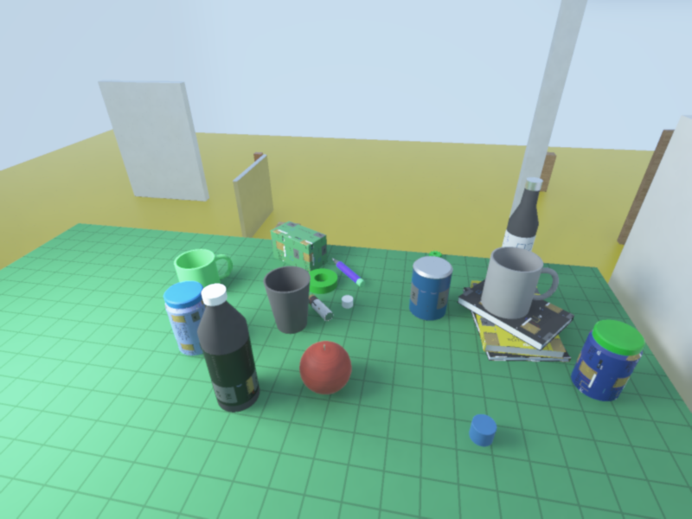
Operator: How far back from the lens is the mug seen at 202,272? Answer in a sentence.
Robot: That's 78.8 cm.
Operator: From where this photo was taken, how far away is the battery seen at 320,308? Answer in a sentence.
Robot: It's roughly 77.4 cm from the lens.
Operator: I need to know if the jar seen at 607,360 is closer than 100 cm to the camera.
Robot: yes
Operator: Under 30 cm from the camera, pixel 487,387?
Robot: no
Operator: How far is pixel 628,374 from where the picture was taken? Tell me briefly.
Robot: Around 56.9 cm.
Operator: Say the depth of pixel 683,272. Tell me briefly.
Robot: Roughly 69.5 cm.
